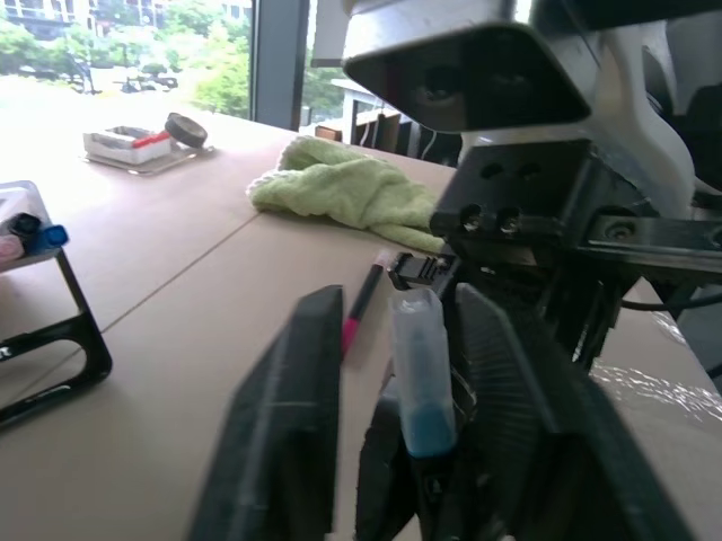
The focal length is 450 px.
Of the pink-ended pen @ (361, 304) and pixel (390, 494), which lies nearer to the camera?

pixel (390, 494)

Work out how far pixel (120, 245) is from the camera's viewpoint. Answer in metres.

~0.340m

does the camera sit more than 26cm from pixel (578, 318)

nope

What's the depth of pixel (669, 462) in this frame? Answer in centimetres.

~23.6cm

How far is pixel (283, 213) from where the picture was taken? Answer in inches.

~17.2in

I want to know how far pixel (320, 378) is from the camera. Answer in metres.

~0.069m

